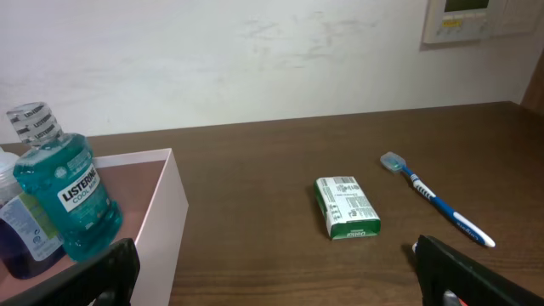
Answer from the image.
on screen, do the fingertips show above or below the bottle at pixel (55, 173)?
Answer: In the picture, the fingertips are below the bottle at pixel (55, 173).
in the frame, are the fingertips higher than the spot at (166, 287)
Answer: Yes.
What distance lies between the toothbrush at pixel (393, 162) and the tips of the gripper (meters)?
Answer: That's about 0.375 meters.
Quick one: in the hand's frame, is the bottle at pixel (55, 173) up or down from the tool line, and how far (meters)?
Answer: The gripper's vertical error to the bottle at pixel (55, 173), expressed in its own frame, is 0.057 meters down.
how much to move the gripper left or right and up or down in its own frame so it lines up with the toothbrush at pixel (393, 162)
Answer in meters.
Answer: The gripper should go 0.187 meters right and 0.117 meters down.
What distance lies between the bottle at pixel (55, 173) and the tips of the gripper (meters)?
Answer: That's about 0.265 meters.
